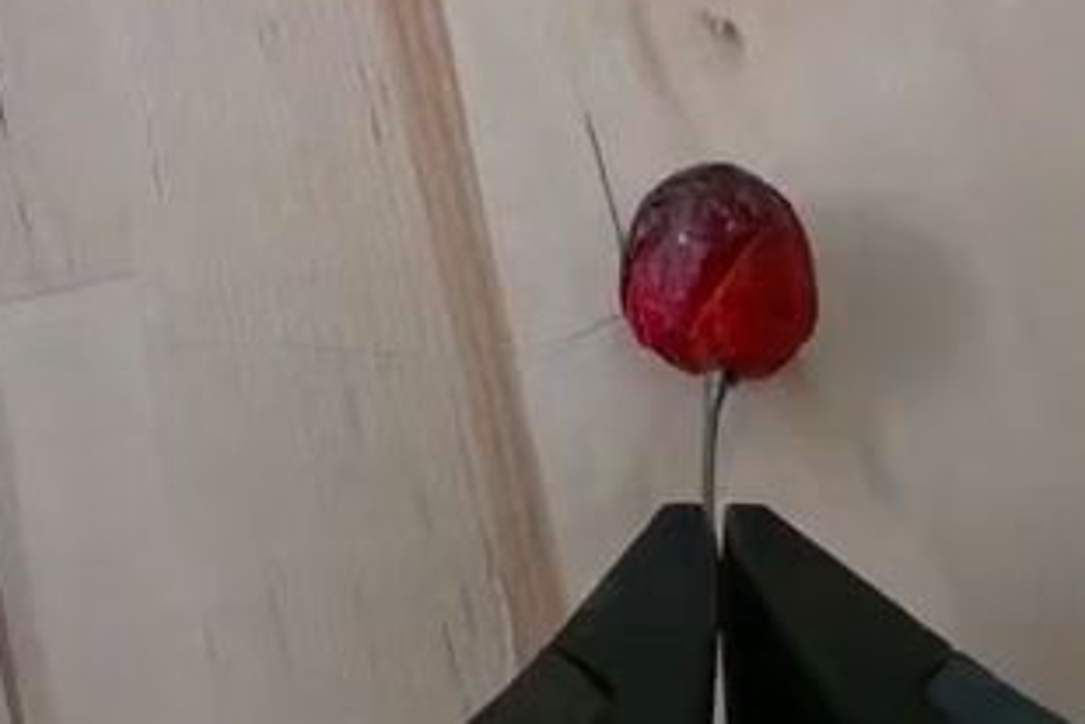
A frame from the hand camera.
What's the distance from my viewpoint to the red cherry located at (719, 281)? 12.0 centimeters
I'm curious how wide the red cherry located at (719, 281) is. 2.0 centimeters
